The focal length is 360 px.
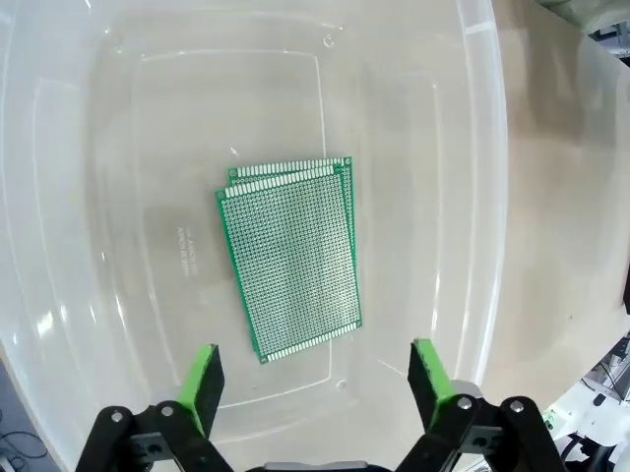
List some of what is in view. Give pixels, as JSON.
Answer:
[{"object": "clear box", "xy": [491, 198]}]

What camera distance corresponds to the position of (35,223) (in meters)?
0.16

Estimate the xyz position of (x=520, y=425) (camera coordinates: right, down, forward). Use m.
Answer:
(0.060, 0.055, 0.083)

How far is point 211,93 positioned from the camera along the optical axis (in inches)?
7.32

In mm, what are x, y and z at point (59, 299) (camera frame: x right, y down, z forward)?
(-154, 36, 172)

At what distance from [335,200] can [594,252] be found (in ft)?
1.45

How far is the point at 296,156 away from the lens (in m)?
0.21

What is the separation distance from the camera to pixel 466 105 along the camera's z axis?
0.15 metres

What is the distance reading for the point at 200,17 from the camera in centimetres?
17.1

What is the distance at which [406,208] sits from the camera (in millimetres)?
254

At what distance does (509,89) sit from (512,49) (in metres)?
0.04

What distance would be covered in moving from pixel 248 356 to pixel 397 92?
8.26 inches

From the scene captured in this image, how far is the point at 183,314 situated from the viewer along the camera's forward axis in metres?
0.21

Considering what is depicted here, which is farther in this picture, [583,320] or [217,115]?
[583,320]

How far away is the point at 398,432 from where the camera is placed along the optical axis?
31.0 centimetres

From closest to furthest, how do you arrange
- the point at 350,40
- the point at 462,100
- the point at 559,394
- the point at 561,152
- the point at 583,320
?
the point at 462,100 < the point at 350,40 < the point at 561,152 < the point at 583,320 < the point at 559,394

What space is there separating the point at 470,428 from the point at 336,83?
203mm

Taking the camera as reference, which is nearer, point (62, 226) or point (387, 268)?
point (62, 226)
